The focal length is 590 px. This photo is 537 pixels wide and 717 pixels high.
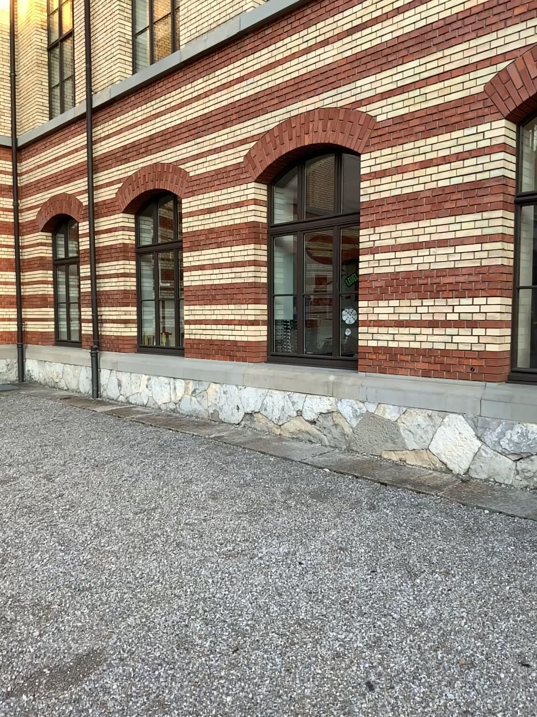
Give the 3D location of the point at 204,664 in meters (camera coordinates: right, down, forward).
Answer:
(-0.28, 1.40, 2.66)

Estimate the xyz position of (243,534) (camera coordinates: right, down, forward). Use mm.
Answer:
(-169, 1295, 4172)

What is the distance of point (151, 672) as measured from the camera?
260cm

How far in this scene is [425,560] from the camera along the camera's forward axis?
3.73 m

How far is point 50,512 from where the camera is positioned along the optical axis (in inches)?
177

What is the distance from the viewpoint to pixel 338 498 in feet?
16.2

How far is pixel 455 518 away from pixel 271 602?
6.17 ft

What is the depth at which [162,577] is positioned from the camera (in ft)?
11.6

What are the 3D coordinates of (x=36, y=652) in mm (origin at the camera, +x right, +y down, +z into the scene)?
(-1072, 1399, 2752)

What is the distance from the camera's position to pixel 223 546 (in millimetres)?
3979

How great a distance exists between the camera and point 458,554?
382 cm

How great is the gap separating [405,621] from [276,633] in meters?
0.66

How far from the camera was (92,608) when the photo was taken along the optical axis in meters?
3.16

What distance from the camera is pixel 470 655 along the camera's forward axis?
2.72 m
